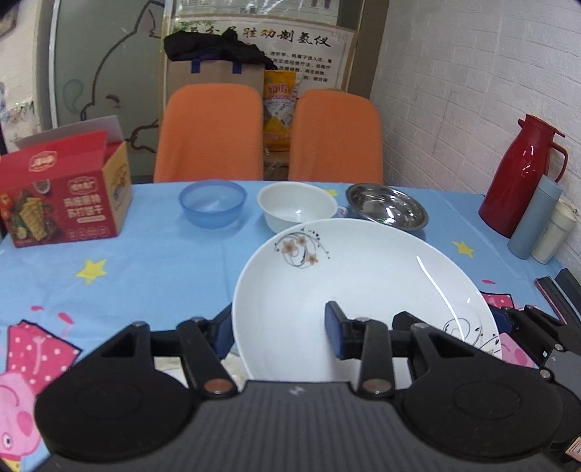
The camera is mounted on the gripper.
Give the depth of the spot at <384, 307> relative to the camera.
Approximately 17.9 centimetres.
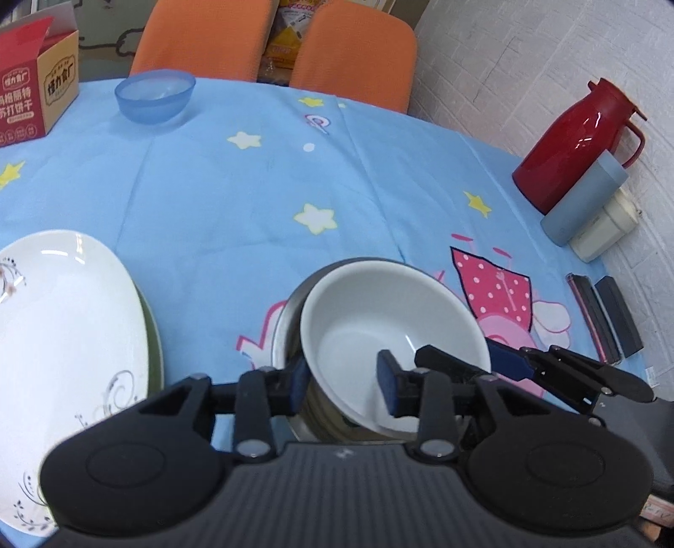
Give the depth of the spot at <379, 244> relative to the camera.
Approximately 27.7 centimetres.
